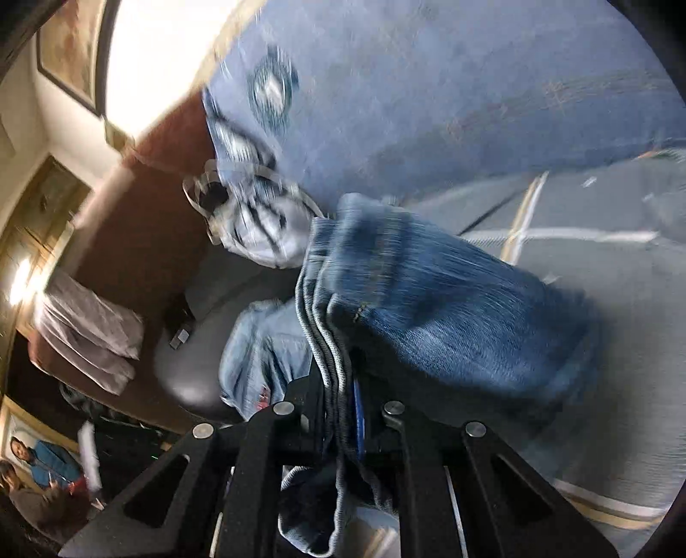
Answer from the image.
Question: What distance is the spot at pixel (456, 133) from the camera at?
Answer: approx. 27.8 cm

Question: Looking at this photo, what's the depth of the spot at pixel (214, 203)?
Answer: approx. 50.8 cm

Question: Please verify whether the lens is less than 4 cm from the spot at pixel (334, 388).
Answer: no

